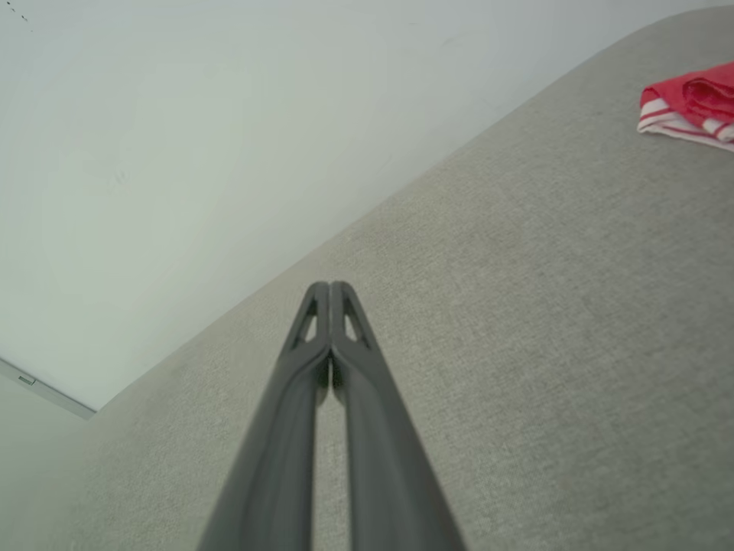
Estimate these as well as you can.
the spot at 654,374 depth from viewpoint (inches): 6.7
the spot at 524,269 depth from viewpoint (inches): 9.6
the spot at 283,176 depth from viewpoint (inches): 25.0
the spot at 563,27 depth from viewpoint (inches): 21.4
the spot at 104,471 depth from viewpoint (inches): 16.1
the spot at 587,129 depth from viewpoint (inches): 12.0
